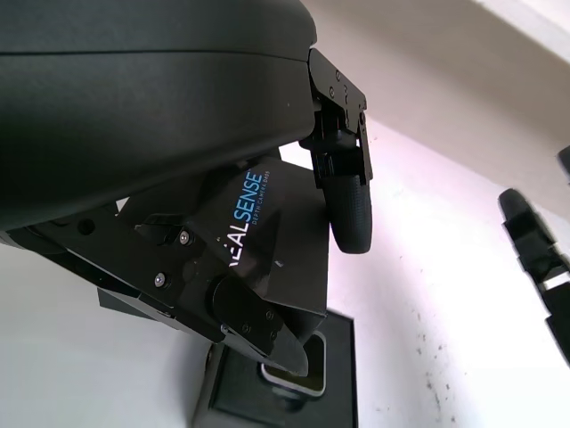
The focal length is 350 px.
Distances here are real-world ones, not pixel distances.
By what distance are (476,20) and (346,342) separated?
46.2cm

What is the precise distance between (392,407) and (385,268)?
141 mm

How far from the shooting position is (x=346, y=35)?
516 mm

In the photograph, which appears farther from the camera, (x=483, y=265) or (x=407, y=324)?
(x=483, y=265)

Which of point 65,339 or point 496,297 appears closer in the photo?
point 65,339

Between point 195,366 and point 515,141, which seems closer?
point 195,366

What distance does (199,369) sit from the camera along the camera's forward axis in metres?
0.214

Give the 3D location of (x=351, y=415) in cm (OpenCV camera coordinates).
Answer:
(3.8, 11.7, 19.8)

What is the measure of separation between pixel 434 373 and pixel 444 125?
0.444m

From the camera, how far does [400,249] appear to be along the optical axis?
1.270ft

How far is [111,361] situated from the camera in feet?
0.642

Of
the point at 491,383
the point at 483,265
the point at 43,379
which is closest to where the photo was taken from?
the point at 43,379

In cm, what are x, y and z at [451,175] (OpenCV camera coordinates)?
(27.9, -6.0, 58.2)

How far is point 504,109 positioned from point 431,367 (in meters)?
0.458

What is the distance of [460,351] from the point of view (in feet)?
0.997

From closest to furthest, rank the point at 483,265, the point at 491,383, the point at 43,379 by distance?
the point at 43,379 → the point at 491,383 → the point at 483,265

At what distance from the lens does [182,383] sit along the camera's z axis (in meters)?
0.205

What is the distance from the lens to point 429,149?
62.5 centimetres

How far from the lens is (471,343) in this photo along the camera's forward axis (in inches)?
12.48

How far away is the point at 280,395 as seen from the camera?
0.617 ft

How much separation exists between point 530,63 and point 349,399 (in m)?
0.525

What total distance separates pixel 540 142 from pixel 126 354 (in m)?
0.670

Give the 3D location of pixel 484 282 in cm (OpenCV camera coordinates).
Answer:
(23.2, 8.3, 40.3)
